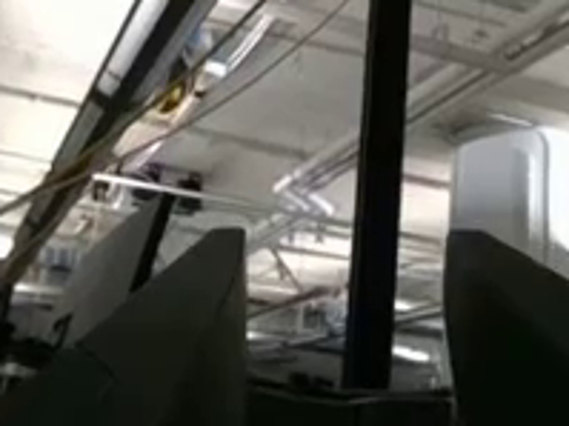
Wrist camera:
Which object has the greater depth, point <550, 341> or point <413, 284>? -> point <413, 284>
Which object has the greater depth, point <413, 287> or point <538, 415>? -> point <413, 287>
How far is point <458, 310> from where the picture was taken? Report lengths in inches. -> 3.9 inches
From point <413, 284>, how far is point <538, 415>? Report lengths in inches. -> 195.4 inches
